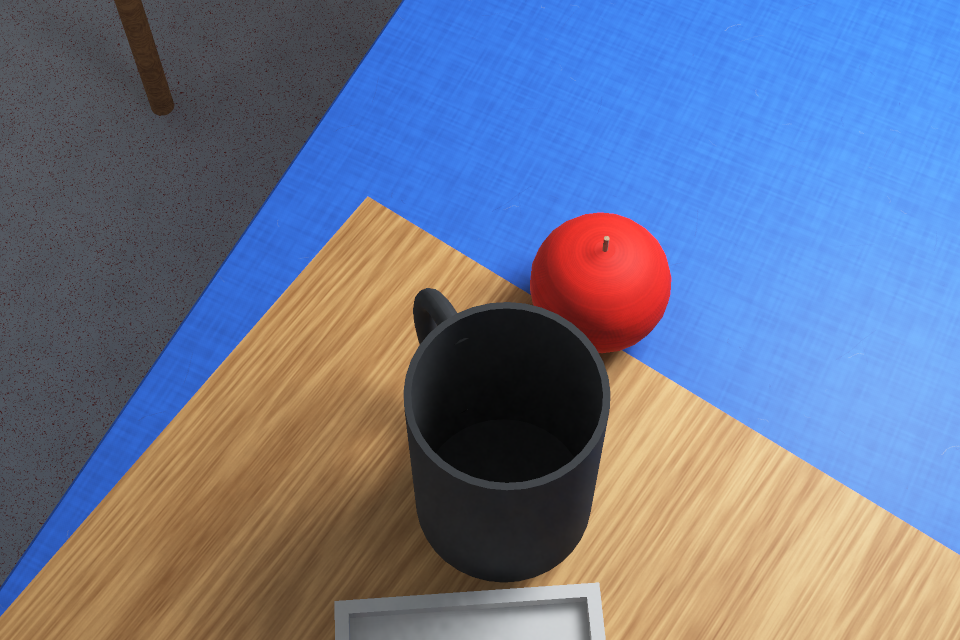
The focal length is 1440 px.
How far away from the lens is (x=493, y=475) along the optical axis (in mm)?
670

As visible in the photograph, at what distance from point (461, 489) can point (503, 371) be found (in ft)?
0.30

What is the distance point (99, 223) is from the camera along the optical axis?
1.67m

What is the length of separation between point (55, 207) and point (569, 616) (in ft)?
3.93

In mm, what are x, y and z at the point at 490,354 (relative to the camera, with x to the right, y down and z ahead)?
(5, 15, 621)

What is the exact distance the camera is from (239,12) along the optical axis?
5.954 ft

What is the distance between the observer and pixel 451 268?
2.384 feet

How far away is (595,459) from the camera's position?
0.58m

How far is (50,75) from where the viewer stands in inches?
69.66

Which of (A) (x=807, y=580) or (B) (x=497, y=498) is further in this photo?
(A) (x=807, y=580)

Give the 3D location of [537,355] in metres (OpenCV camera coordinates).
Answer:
(0.025, 0.015, 0.617)

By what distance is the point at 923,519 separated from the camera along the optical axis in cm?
66.4

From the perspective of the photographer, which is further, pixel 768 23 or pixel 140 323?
pixel 140 323

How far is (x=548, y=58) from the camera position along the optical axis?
789mm

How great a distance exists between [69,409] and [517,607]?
1027 millimetres

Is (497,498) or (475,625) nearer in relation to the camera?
(497,498)

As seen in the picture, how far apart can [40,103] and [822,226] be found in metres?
1.25

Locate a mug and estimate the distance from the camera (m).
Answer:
(503, 427), 0.681 m
